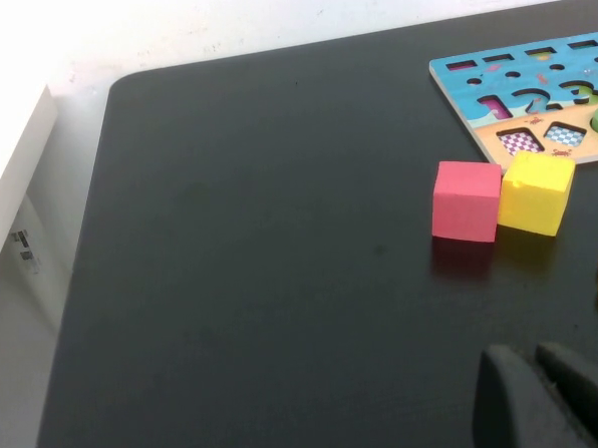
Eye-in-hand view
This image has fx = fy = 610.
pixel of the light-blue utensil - Not visible.
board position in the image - (531,88)
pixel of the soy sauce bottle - Not found.
